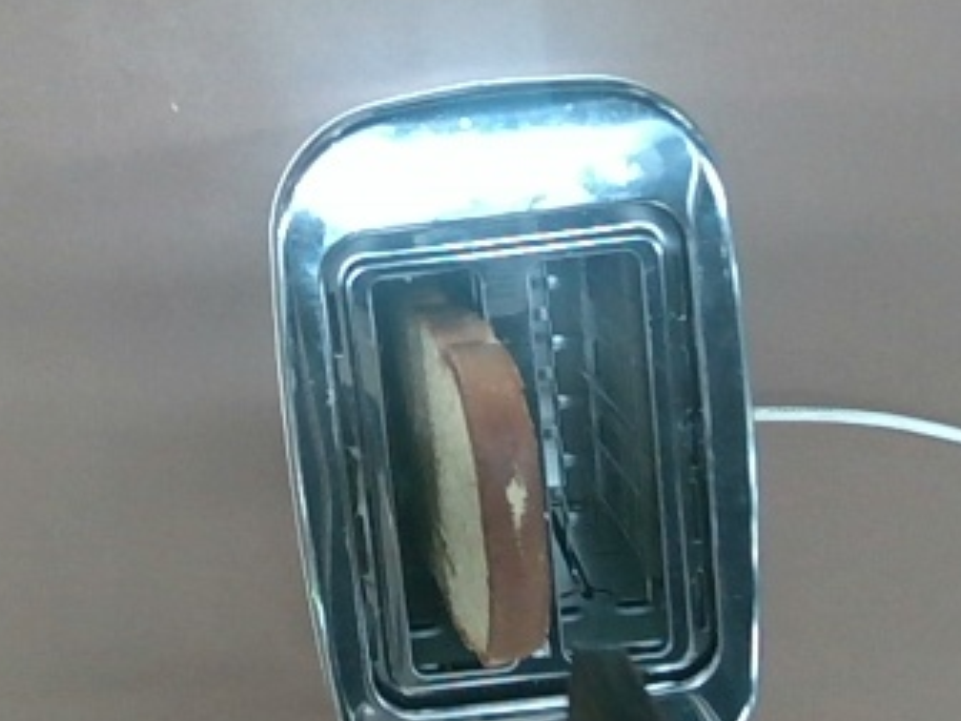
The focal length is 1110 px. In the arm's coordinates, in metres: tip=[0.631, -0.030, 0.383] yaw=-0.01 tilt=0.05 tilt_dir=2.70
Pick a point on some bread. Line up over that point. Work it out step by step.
Bread: pixel (470, 413)
Going straight down, the gripper lands at: (319, 387)
Gap right in the picture ≈ 0.046 m
Gap up in the picture ≈ 0.001 m
Picture right, in the arm's axes = (cos(yaw), sin(yaw)) = (cos(-0.01), sin(-0.01)) = (1.000, -0.010)
Picture up, in the arm's axes = (-sin(yaw), cos(yaw)) = (0.010, 1.000)
Move = gap right × picture right + gap up × picture up = 0.046 × (1.000, -0.010) + 0.001 × (0.010, 1.000) = (0.046, 0.001) m
Goal = tip + move = (0.631, -0.030) + (0.046, 0.001) = (0.677, -0.029) m
Length of the move = √(0.046² + 0.001²) = 0.046 m
Lined up before the move (within 0.02 m)? 0.046 ≥ 0.02, so no
